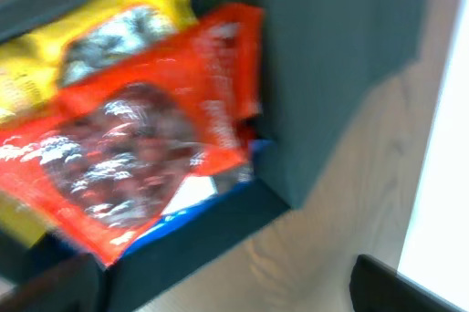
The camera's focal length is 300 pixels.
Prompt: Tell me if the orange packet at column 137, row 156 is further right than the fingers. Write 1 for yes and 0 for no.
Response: 0

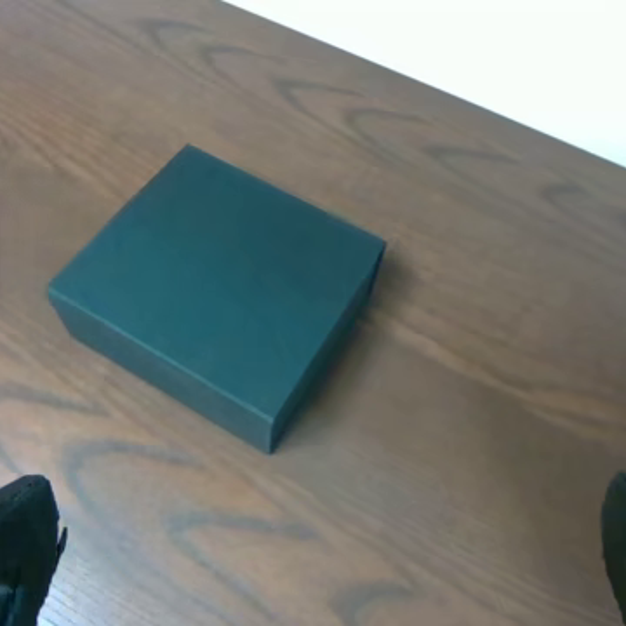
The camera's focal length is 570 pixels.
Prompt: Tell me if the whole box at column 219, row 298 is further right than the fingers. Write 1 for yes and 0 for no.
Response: 0

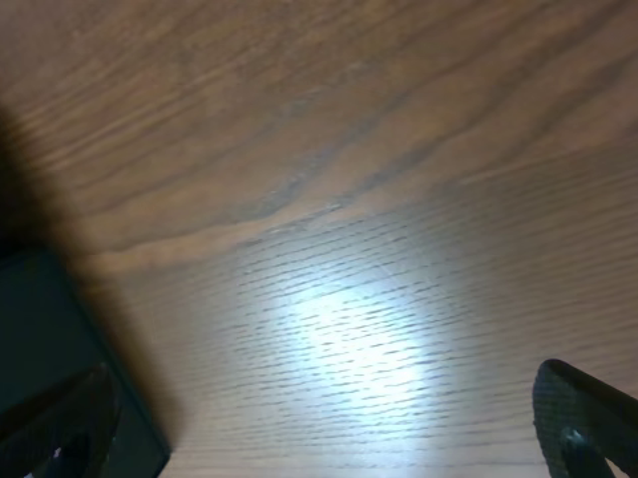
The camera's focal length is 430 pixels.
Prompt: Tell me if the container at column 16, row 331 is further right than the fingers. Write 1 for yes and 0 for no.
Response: 0

